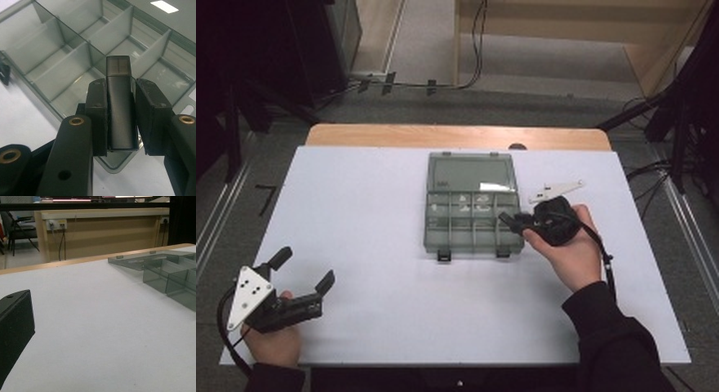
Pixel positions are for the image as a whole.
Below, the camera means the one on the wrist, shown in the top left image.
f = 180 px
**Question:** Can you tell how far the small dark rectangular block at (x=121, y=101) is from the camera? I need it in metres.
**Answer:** Close to 0.105 m.

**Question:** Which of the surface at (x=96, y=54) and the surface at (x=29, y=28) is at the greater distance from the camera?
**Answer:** The farther one is the surface at (x=29, y=28).

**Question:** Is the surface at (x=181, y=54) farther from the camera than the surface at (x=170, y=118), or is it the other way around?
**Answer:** The farther one is the surface at (x=181, y=54).

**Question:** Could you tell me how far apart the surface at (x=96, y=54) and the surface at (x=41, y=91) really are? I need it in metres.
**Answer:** roughly 0.061 m

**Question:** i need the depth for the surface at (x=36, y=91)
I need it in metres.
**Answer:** 0.148 m, roughly.

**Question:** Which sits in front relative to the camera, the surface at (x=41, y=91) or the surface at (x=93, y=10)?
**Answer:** The surface at (x=41, y=91).

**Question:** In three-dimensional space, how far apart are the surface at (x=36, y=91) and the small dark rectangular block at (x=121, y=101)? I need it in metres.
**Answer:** roughly 0.078 m

